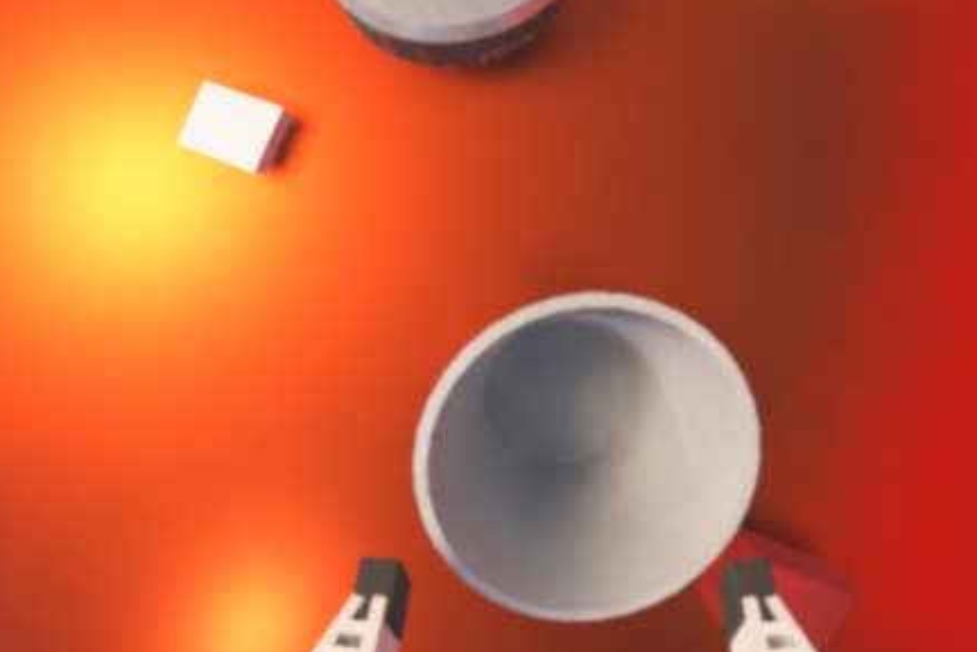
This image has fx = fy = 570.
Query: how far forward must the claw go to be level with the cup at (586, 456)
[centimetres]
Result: 8.3 cm.
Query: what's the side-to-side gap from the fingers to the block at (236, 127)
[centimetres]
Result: Left: 11.6 cm.
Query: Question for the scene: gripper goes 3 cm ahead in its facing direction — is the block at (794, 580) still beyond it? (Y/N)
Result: Y.
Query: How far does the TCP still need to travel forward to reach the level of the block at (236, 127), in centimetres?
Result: 12.4 cm.
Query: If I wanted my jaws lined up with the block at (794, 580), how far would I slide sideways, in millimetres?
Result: Right: 96 mm.
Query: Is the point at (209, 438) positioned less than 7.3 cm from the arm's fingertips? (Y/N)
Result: N.
